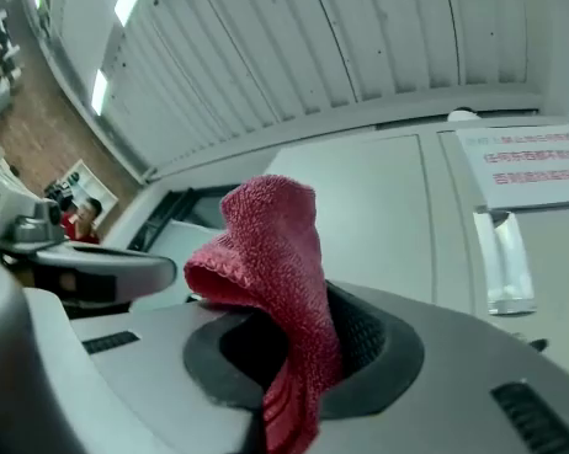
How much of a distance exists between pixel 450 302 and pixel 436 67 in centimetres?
134.3

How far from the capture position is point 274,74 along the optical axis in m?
1.120

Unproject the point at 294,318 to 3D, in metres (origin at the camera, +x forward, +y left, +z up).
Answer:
(0.070, -0.003, -0.035)

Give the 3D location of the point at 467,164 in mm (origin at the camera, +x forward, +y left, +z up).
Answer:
(153, -218, 66)

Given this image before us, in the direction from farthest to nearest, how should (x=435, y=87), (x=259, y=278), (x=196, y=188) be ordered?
(x=196, y=188)
(x=435, y=87)
(x=259, y=278)

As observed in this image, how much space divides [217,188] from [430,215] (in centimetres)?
256.0

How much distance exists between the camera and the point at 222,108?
1.601 meters

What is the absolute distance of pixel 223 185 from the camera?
2.306 metres

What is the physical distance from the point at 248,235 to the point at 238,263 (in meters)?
0.013

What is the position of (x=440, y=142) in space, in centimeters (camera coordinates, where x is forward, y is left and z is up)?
(19.0, -21.8, 11.2)

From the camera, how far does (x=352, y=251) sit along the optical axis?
0.186 metres

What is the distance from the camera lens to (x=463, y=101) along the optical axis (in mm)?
606

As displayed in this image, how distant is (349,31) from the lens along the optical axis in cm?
68.3

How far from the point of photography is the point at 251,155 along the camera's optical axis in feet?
5.366

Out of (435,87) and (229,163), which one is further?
(229,163)

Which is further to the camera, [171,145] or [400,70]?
[171,145]

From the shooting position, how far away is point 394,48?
2.163 ft

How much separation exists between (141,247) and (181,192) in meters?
1.182

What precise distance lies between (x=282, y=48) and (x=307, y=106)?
47.5 centimetres

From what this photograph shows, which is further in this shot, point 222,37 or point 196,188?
point 196,188

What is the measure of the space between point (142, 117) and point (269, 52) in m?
2.501

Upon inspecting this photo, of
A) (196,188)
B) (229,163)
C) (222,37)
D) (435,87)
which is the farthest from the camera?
(196,188)

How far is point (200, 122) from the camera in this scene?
6.194ft
